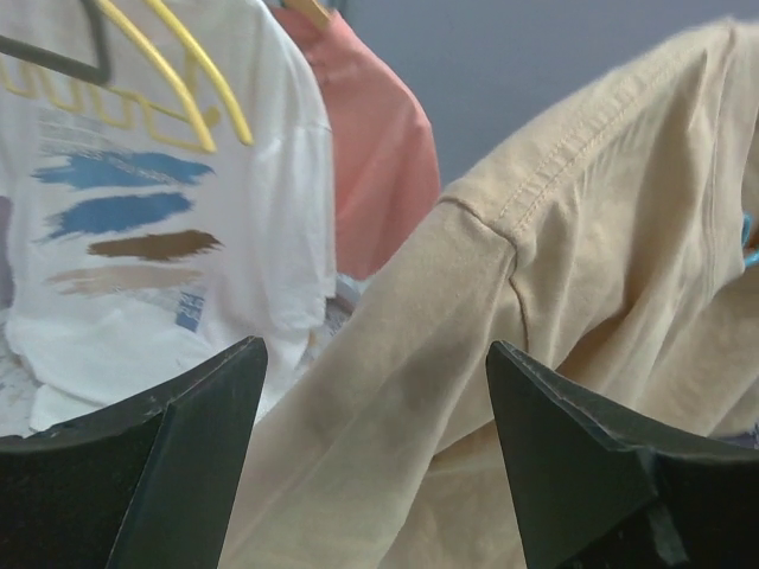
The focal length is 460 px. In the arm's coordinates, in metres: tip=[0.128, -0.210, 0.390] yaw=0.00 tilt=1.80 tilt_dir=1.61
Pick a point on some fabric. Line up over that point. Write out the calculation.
Fabric: pixel (584, 248)
Going straight down, the gripper lands at: (370, 348)
Gap right in the image ≈ 0.074 m
Gap up in the image ≈ 0.035 m
Image right, in the arm's axes = (cos(yaw), sin(yaw)) = (cos(0.00), sin(0.00)) = (1.000, 0.000)
Image up, in the arm's axes = (-sin(yaw), cos(yaw)) = (0.000, 1.000)
Move = gap right · image right + gap up · image up = 0.074 · (1.000, 0.000) + 0.035 · (0.000, 1.000) = (0.074, 0.035) m
Target = tip + move = (0.128, -0.210) + (0.074, 0.035) = (0.202, -0.175) m
Distance to move = √(0.074² + 0.035²) = 0.082 m
Lined up before moving (within 0.02 m)? 0.082 ≥ 0.02, so no
